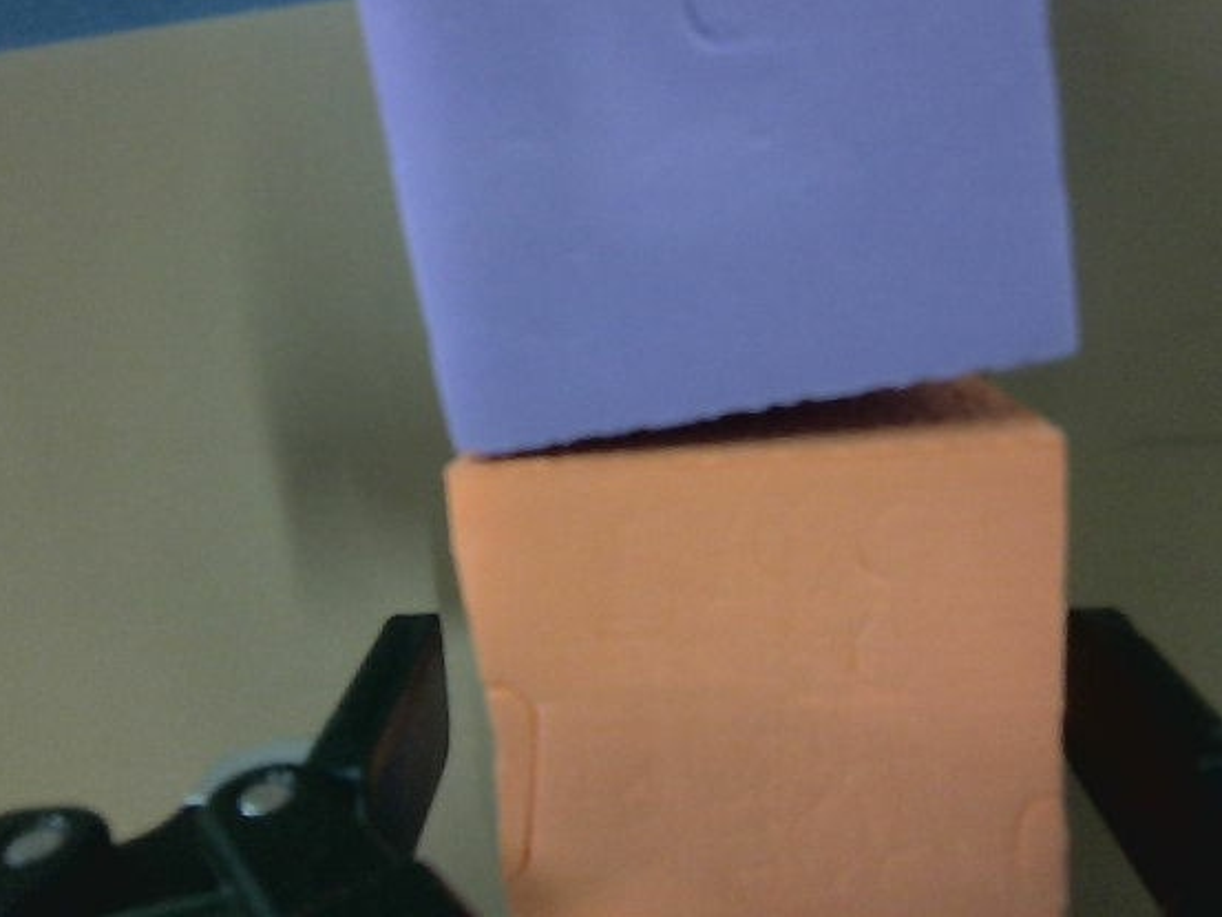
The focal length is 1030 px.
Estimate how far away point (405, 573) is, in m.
0.17
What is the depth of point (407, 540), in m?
0.17
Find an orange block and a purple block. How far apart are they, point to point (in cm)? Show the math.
Orange block: at (774, 675), depth: about 10.2 cm
Purple block: at (717, 122), depth: about 9.0 cm
Offset in the image plane: about 5.2 cm
Depth offset = 10.2 - 9.0 = 1.2 cm
Total distance = sqrt(offset in the image plane^2 + depth offset^2) = sqrt(5.2^2 + 1.2^2) = 5.3 cm
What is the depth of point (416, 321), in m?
0.16
